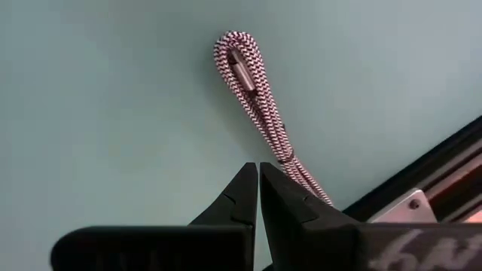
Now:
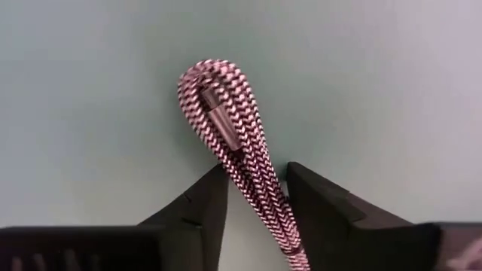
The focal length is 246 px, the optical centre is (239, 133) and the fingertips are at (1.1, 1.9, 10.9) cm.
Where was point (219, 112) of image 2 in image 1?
[241, 64]
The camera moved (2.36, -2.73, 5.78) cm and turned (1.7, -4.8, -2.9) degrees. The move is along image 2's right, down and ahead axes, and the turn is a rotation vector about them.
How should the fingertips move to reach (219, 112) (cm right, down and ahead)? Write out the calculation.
In image 1: (241, 64)
Lens distortion: small
Without the rotation = (241, 64) rotated by (-1.7, 4.8, 2.9) degrees = (265, 72)
Shift in x = 265 − 219 = 46 px
Pixels from centre = 265 − 239 = 26 px
Depth = (focal length × move right − pixels from centre × move ahead) ÷ shift = (246 × 2.36 − 26 × 5.78) ÷ 46 = (580.56 − 150.28) ÷ 46 = 430.28 ÷ 46 = 9.4 cm
Right of the camera = (x − centre x) × depth ÷ focal length = (219 − 239) × 9.4 ÷ 246 = -0.8 cm
Down from the camera = (y − centre y) × depth ÷ focal length = (112 − 133) × 9.4 ÷ 246 = -0.8 cm
From the fingertips = (right, down, depth) − fingertips = (-0.8, -0.8, 9.4) − (1.1, 1.9, 10.9) = (-1.9, -2.7, -1.5) cm
Between the fingers? no
